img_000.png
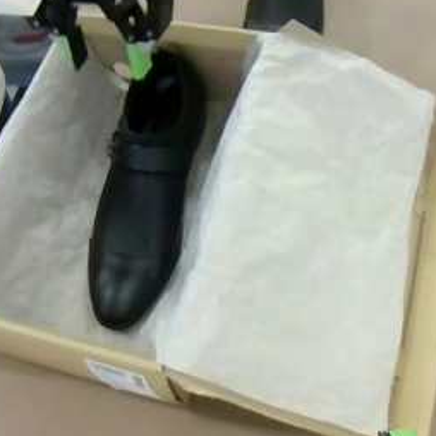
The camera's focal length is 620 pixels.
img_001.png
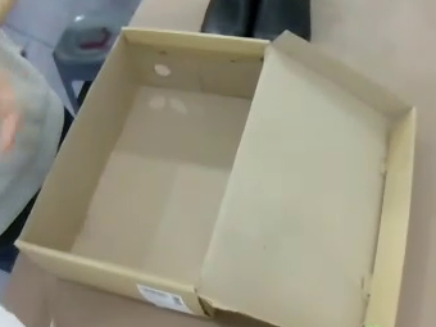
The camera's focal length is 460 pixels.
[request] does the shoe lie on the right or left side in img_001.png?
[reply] right
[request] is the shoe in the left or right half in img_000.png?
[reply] left
